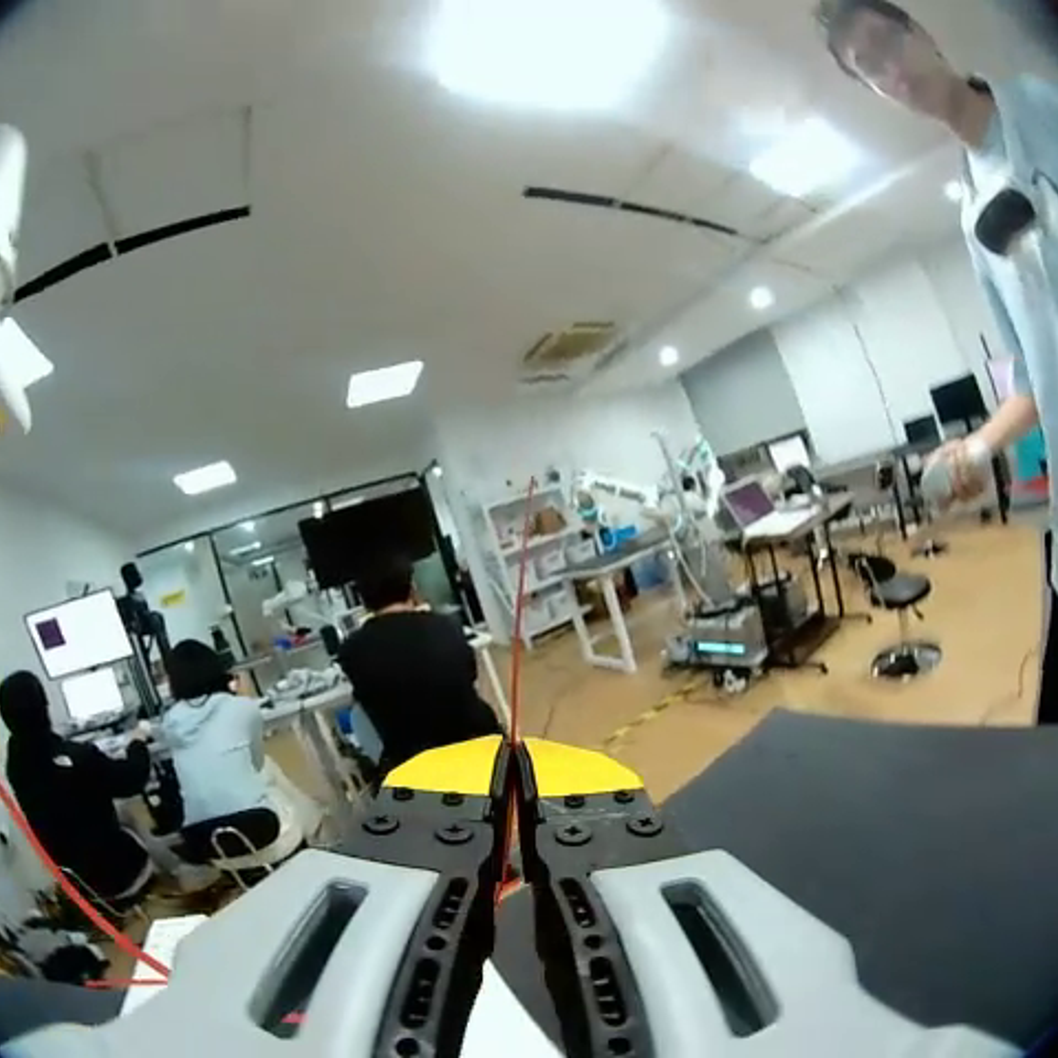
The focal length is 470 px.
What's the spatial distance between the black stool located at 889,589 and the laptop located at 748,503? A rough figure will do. 87 cm
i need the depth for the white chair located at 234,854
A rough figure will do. 86 cm
